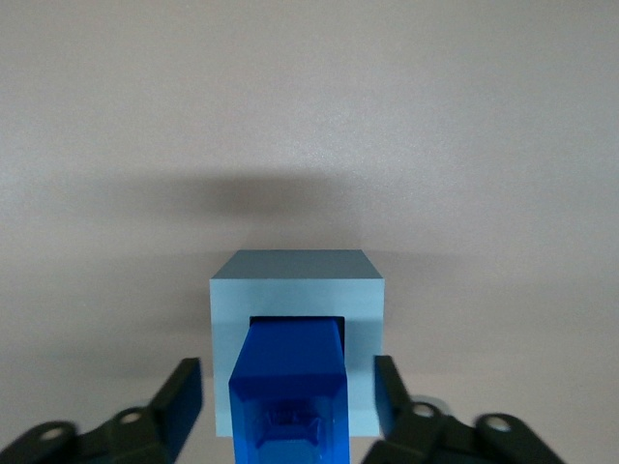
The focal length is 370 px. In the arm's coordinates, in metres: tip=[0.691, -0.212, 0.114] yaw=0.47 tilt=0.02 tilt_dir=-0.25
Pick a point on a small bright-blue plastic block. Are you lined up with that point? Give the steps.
Small bright-blue plastic block: pixel (289, 387)
Where the gripper would land: (290, 360)
Offset right in the image ≈ 0.000 m
Offset up in the image ≈ -0.004 m
Image right, in the arm's axes = (cos(yaw), sin(yaw)) = (cos(0.47), sin(0.47)) = (0.892, 0.453)
Image up, in the arm's axes = (-sin(yaw), cos(yaw)) = (-0.453, 0.892)
Move = offset right · image right + offset up · image up = 0.000 · (0.892, 0.453) + (-0.004) · (-0.453, 0.892) = (0.002, -0.004) m
New position = tip + move = (0.691, -0.212) + (0.002, -0.004) = (0.693, -0.216) m
Distance to move = √(0.002² + (-0.004)²) = 0.004 m
Lined up (within 0.02 m)? 0.004 < 0.02, so yes
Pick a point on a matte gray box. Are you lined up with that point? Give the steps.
Matte gray box: pixel (295, 289)
Where the gripper would land: (290, 360)
Offset right in the image ≈ 0.001 m
Offset up in the image ≈ 0.018 m
Image right, in the arm's axes = (cos(yaw), sin(yaw)) = (cos(0.47), sin(0.47)) = (0.892, 0.453)
Image up, in the arm's axes = (-sin(yaw), cos(yaw)) = (-0.453, 0.892)
Move = offset right · image right + offset up · image up = 0.001 · (0.892, 0.453) + 0.018 · (-0.453, 0.892) = (-0.007, 0.017) m
New position = tip + move = (0.691, -0.212) + (-0.007, 0.017) = (0.684, -0.195) m
Distance to move = √((-0.007)² + 0.017²) = 0.018 m
Lined up (within 0.02 m)? 0.018 < 0.02, so yes
